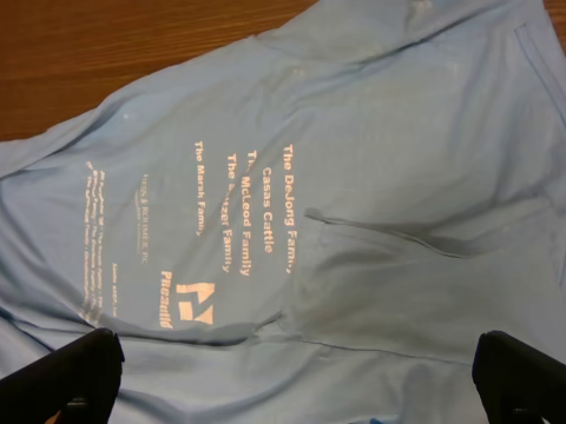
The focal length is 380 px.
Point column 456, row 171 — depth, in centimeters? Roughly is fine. About 29 centimeters from the camera.
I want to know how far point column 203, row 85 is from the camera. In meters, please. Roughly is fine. Roughly 0.36 meters.
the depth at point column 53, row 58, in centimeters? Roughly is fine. Looks like 41 centimeters.
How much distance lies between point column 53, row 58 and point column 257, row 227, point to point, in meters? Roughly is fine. ~0.29 meters
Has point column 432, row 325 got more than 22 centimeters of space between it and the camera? Yes.
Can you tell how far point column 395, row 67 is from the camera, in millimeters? Point column 395, row 67 sits about 304 millimeters away.
